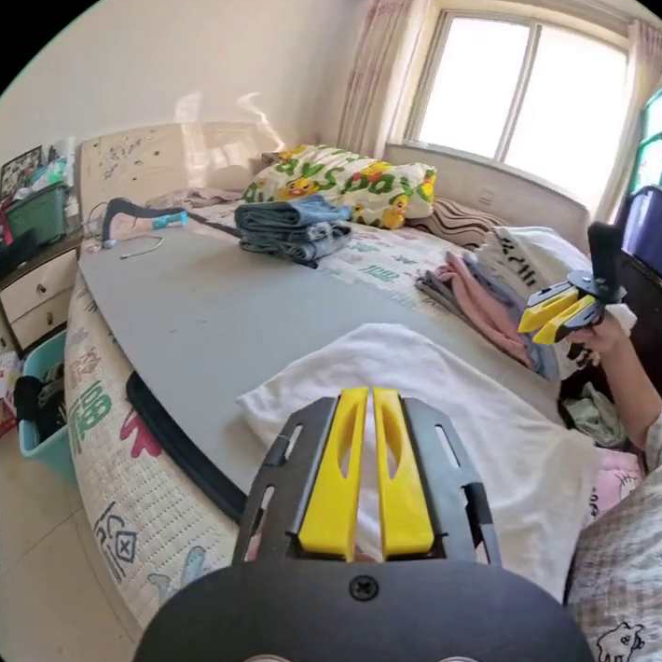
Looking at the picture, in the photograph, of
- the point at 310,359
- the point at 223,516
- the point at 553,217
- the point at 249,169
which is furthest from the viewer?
the point at 249,169

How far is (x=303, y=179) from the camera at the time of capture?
1.579 m

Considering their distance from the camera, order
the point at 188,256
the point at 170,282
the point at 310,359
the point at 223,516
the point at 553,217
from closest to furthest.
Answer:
the point at 223,516 → the point at 310,359 → the point at 170,282 → the point at 188,256 → the point at 553,217

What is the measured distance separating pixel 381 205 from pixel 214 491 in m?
1.528

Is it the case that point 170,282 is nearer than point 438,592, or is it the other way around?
point 438,592

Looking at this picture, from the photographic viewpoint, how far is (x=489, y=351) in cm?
49.5

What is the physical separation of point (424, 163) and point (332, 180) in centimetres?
93.1

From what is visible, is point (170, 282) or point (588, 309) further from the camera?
point (170, 282)

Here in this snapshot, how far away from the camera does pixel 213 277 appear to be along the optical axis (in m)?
0.661

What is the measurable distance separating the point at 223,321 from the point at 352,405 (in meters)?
0.445

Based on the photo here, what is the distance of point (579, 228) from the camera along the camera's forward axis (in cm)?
121.1

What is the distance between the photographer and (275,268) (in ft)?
2.412

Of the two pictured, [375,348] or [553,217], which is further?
[553,217]

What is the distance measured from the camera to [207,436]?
0.277 meters

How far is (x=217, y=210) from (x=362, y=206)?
0.914m

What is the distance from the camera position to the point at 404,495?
0.062 m

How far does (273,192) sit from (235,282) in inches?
48.64

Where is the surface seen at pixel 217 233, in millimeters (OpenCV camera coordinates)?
(-488, -427, 1058)

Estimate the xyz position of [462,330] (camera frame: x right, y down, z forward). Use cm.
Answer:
(30.8, -1.0, 57.2)

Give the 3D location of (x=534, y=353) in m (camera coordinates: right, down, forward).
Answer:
(0.465, 0.033, 0.483)

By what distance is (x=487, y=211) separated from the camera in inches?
65.40

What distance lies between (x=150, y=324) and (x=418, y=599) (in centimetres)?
58.6

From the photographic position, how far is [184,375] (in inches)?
14.18
